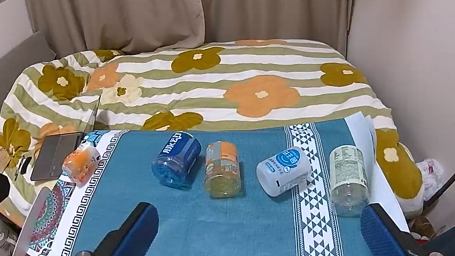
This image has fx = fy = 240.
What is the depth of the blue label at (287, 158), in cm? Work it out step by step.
Real size: about 3.8 cm
Opposite edges: (275, 158), (299, 158)
Apparent size = 299 - 275 = 24 px
Depth = focal length * real size / apparent size = 240 * 3.8 / 24 = 38.0 cm
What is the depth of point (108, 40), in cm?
134.8
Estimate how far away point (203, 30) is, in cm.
123.8
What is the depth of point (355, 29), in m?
1.25
